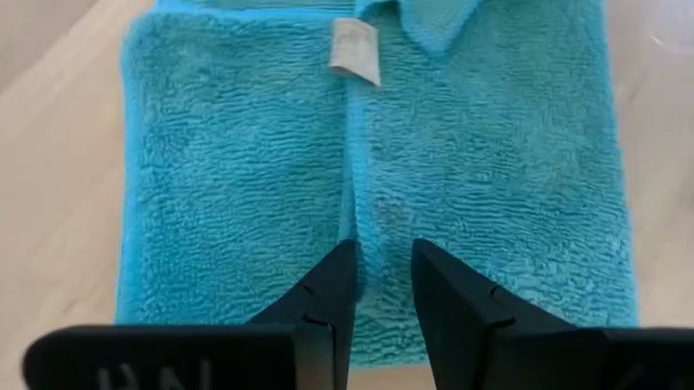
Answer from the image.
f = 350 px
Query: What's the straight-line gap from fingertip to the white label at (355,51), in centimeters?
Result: About 8 centimeters.
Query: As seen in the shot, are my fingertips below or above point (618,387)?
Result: Above.
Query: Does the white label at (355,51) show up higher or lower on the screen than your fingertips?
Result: Higher.
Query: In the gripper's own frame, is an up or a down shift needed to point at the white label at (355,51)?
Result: Up.
